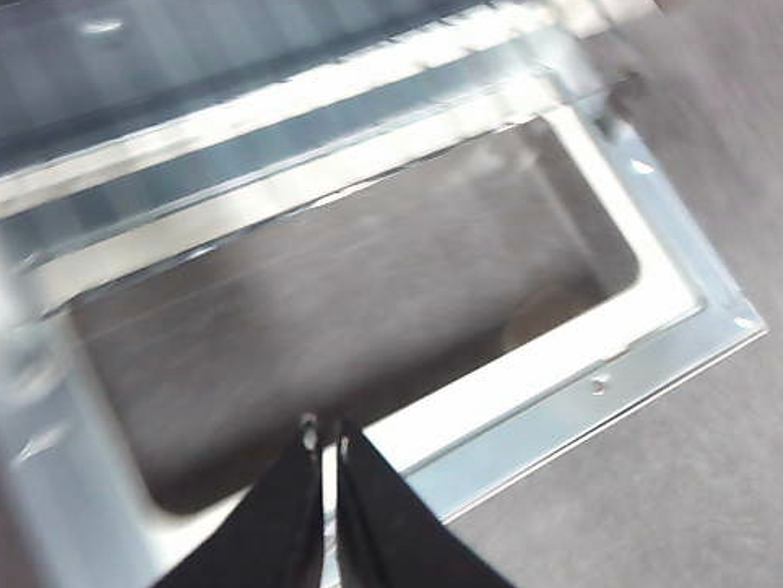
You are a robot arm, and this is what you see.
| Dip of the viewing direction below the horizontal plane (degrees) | 66 |
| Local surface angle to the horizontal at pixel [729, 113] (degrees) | 0 |
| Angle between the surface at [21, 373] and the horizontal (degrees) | 10 |
